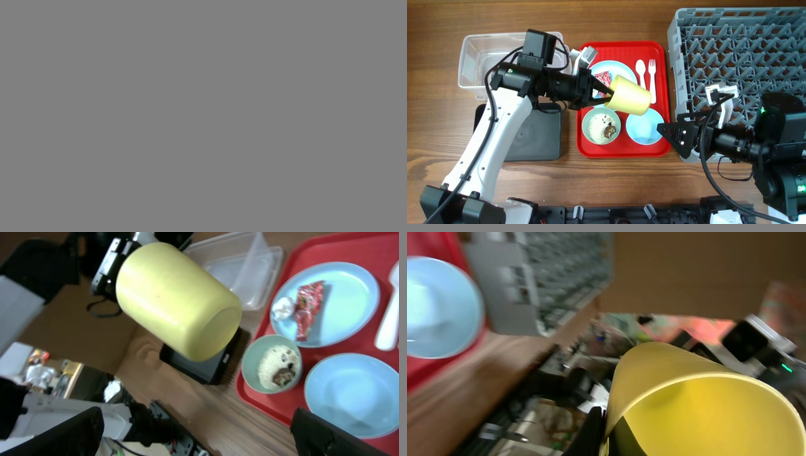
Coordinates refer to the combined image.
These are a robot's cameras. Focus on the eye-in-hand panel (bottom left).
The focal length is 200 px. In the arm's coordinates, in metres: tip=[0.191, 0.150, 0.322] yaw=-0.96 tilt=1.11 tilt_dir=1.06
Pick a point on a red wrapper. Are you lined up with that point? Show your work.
Red wrapper: pixel (306, 307)
Going straight down, the gripper lands at: (337, 444)
Offset right in the picture ≈ 0.018 m (measured in the arm's xy plane; from this camera angle, the point appears left of the landing spot)
Offset up in the picture ≈ 0.252 m
Picture right, in the arm's axes = (cos(yaw), sin(yaw)) = (cos(-0.96), sin(-0.96)) = (0.574, -0.819)
Picture up, in the arm's axes = (-sin(yaw), cos(yaw)) = (0.819, 0.574)
Move = offset right × picture right + offset up × picture up = 0.018 × (0.574, -0.819) + 0.252 × (0.819, 0.574) = (0.217, 0.130) m
Target = tip + move = (0.191, 0.150) + (0.217, 0.130) = (0.408, 0.280) m
Length of the move = √(0.217² + 0.130²) = 0.253 m
Lined up (within 0.02 m)? 0.253 ≥ 0.02, so no
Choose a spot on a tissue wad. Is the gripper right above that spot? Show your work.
Tissue wad: pixel (282, 308)
Going straight down, the gripper lands at: (337, 444)
Offset right in the picture ≈ -0.022 m
Offset up in the picture ≈ 0.256 m
Picture right, in the arm's axes = (cos(yaw), sin(yaw)) = (cos(-0.96), sin(-0.96)) = (0.574, -0.819)
Picture up, in the arm's axes = (-sin(yaw), cos(yaw)) = (0.819, 0.574)
Move = offset right × picture right + offset up × picture up = -0.022 × (0.574, -0.819) + 0.256 × (0.819, 0.574) = (0.197, 0.165) m
Target = tip + move = (0.191, 0.150) + (0.197, 0.165) = (0.388, 0.315) m
Length of the move = √(0.197² + 0.165²) = 0.257 m
Lined up (within 0.02 m)? 0.257 ≥ 0.02, so no
